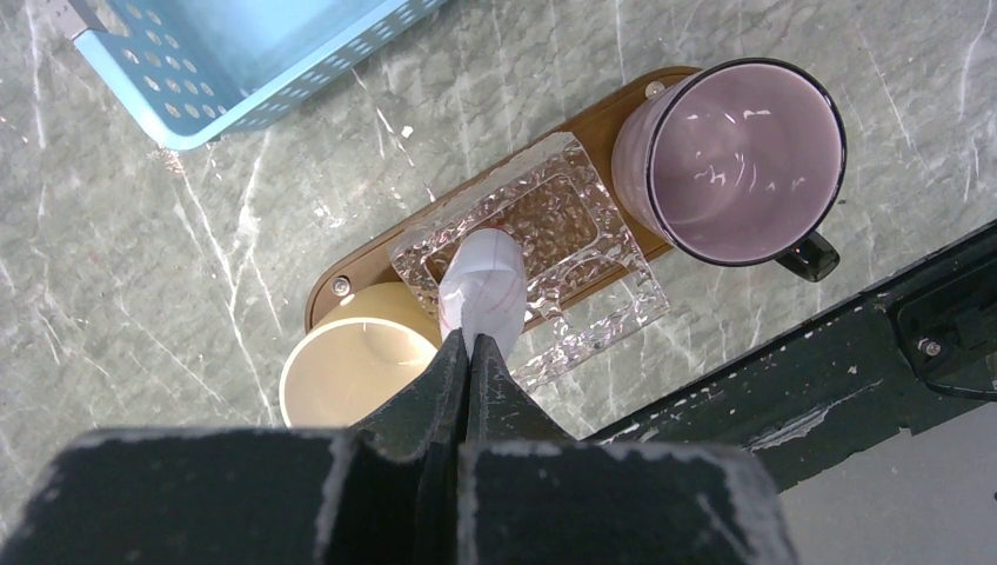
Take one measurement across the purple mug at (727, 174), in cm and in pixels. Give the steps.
Real size ≈ 8.7 cm
Endpoints: (721, 265), (735, 61)
Apparent size = √((735 − 721)² + (265 − 61)²) = 204 px
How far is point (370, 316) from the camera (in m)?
0.221
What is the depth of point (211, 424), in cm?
37.3
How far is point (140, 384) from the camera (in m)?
0.363
